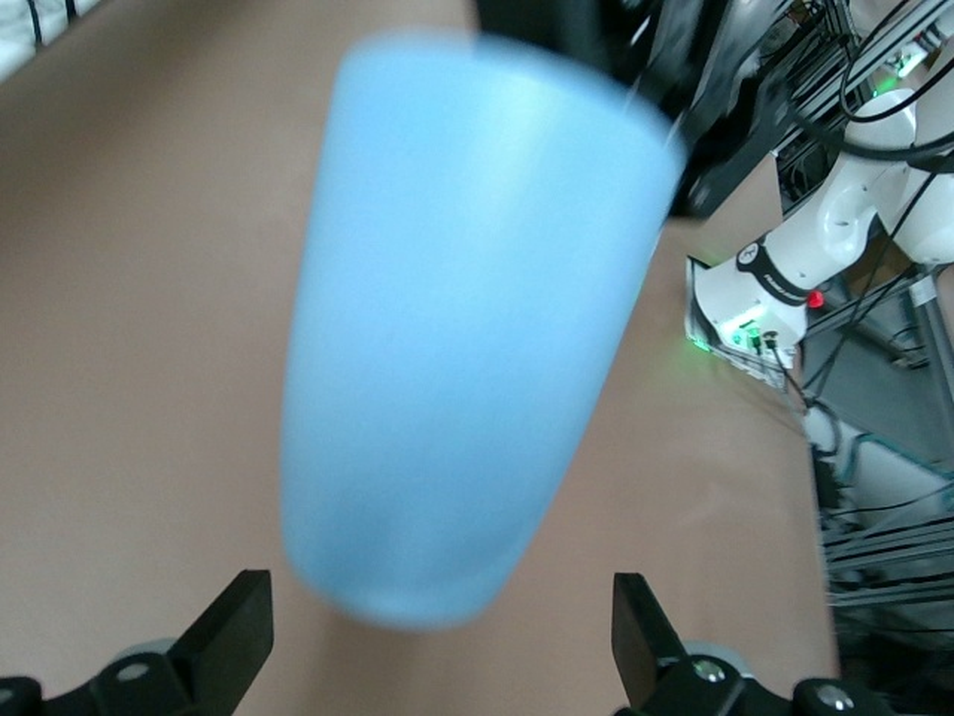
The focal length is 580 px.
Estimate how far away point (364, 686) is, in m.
0.508
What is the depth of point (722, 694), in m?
0.097
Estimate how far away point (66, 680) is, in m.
0.425
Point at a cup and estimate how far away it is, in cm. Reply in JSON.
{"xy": [462, 327], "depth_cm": 16.9}
